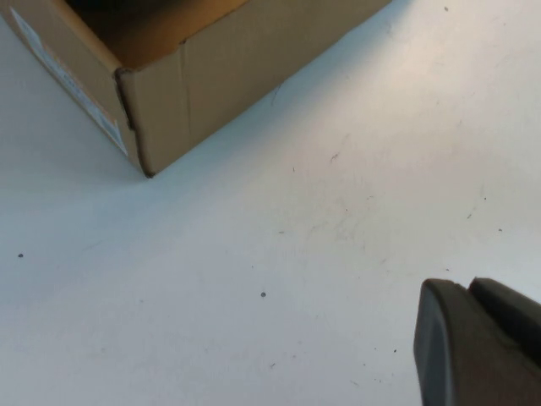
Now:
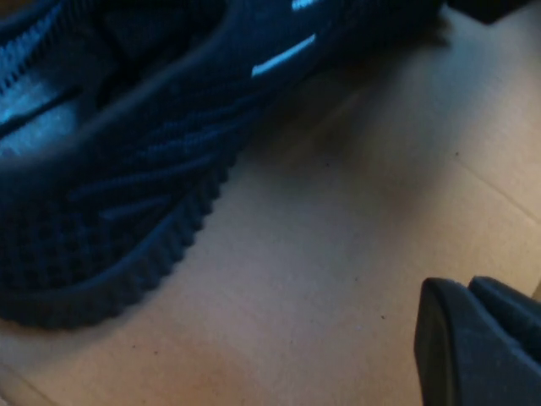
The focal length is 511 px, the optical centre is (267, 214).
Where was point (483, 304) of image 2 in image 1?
on the gripper
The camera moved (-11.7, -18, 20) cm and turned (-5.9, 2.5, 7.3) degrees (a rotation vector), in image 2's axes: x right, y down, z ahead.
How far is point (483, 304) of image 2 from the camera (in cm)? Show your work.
Match in image 1: it moves with the camera, so can't triangulate
Estimated depth ≈ 9.8 cm
